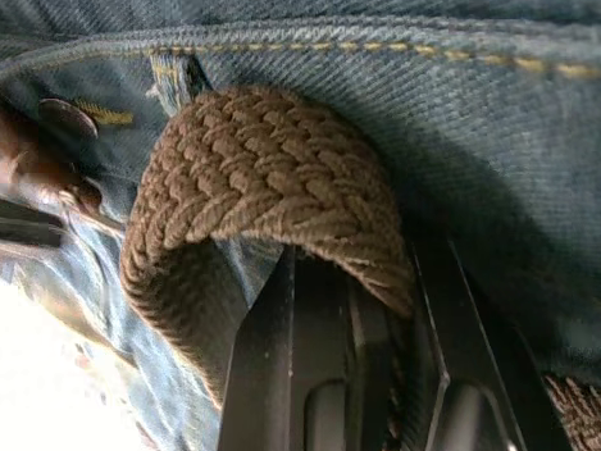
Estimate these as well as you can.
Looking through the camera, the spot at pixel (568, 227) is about 6.6cm away.
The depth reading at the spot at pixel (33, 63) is 12.3cm.
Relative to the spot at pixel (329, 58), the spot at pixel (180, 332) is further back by 2.3cm.
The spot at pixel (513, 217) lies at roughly 7.2cm from the camera.
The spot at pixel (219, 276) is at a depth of 10.1cm.
